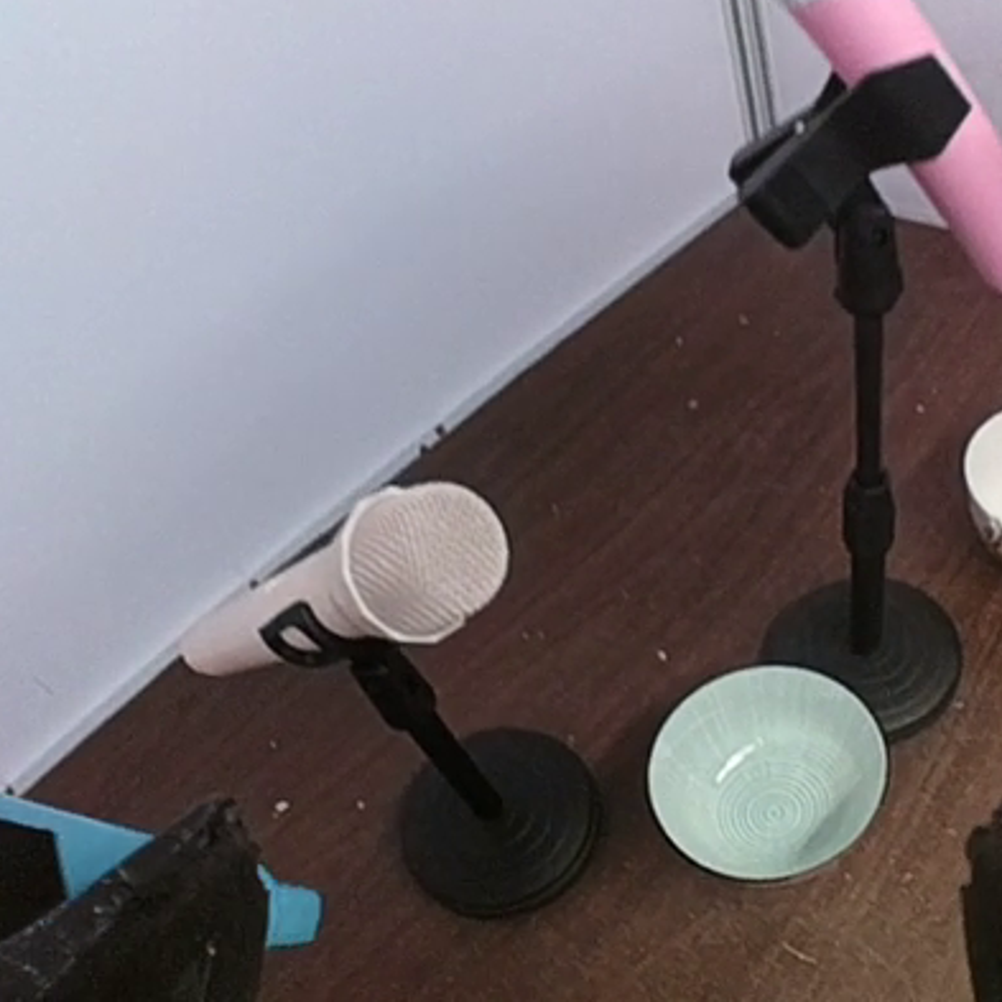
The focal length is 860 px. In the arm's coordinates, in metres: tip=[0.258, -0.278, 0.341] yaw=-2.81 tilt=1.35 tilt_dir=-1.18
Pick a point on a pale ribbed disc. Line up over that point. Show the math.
Pale ribbed disc: at (427, 549)
Where the gripper would land: below the picture
Offset right in the picture ≈ -0.074 m
Offset up in the picture ≈ 0.131 m
Picture right, in the arm's axes = (cos(yaw), sin(yaw)) = (cos(-2.81), sin(-2.81)) = (-0.946, -0.326)
Picture up, in the arm's axes = (-sin(yaw), cos(yaw)) = (0.326, -0.946)
Move = offset right × picture right + offset up × picture up = -0.074 × (-0.946, -0.326) + 0.131 × (0.326, -0.946) = (0.113, -0.100) m
New position = tip + move = (0.258, -0.278) + (0.113, -0.100) = (0.371, -0.378) m
Length of the move = √(0.113² + (-0.100)²) = 0.151 m
Lined up before the move (within 0.02 m)? 0.151 ≥ 0.02, so no
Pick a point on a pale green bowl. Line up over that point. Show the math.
Pale green bowl: at (768, 771)
Where the gripper would land: below the picture
Offset right in the picture ≈ 0.008 m
Offset up in the picture ≈ 0.170 m
Picture right, in the arm's axes = (cos(yaw), sin(yaw)) = (cos(-2.81), sin(-2.81)) = (-0.946, -0.326)
Picture up, in the arm's axes = (-sin(yaw), cos(yaw)) = (0.326, -0.946)
Move = offset right × picture right + offset up × picture up = 0.008 × (-0.946, -0.326) + 0.170 × (0.326, -0.946) = (0.048, -0.163) m
New position = tip + move = (0.258, -0.278) + (0.048, -0.163) = (0.306, -0.441) m
Length of the move = √(0.048² + (-0.163)²) = 0.170 m
Lined up before the move (within 0.02 m)? 0.170 ≥ 0.02, so no
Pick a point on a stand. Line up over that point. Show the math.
Stand: at (501, 817)
Where the gripper would land: below the picture
Offset right in the picture ≈ -0.133 m
Offset up in the picture ≈ 0.160 m
Picture right, in the arm's axes = (cos(yaw), sin(yaw)) = (cos(-2.81), sin(-2.81)) = (-0.946, -0.326)
Picture up, in the arm's axes = (-sin(yaw), cos(yaw)) = (0.326, -0.946)
Move = offset right × picture right + offset up × picture up = -0.133 × (-0.946, -0.326) + 0.160 × (0.326, -0.946) = (0.178, -0.108) m
New position = tip + move = (0.258, -0.278) + (0.178, -0.108) = (0.436, -0.386) m
Length of the move = √(0.178² + (-0.108)²) = 0.208 m
Lined up before the move (within 0.02 m)? 0.208 ≥ 0.02, so no
